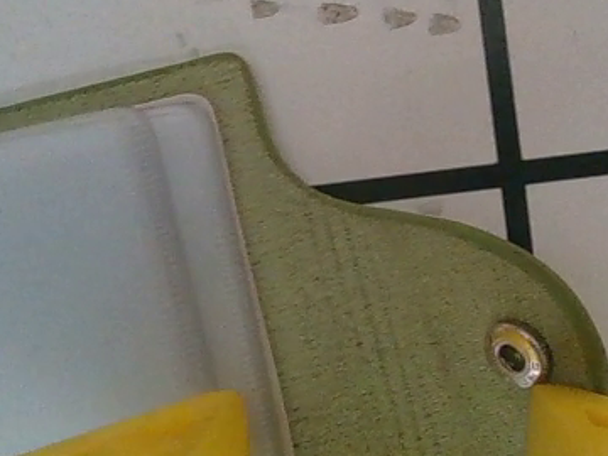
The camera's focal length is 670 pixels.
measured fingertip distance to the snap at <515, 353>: 2.5cm
